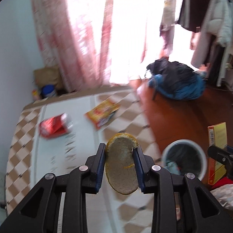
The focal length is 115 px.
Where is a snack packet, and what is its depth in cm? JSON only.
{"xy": [103, 113], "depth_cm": 39.0}
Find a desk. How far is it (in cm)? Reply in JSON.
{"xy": [81, 158], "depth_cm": 31.2}
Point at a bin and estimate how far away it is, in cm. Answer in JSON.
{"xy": [184, 160], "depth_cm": 58.0}
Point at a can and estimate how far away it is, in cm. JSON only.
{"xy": [55, 126], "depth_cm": 32.4}
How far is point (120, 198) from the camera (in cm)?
24.1
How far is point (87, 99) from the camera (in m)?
0.463
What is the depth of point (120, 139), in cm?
11.2
